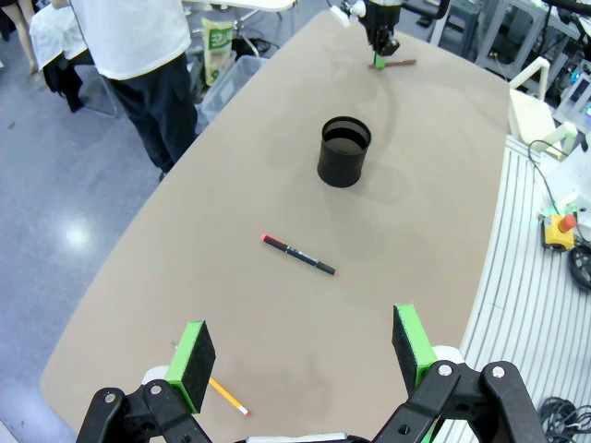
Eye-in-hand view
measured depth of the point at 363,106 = 69.3 centimeters
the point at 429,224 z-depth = 57.5 centimeters
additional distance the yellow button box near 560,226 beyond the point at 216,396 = 21.1 centimeters
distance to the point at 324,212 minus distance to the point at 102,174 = -114.0 centimeters
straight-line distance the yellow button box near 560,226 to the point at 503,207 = 16.4 centimeters
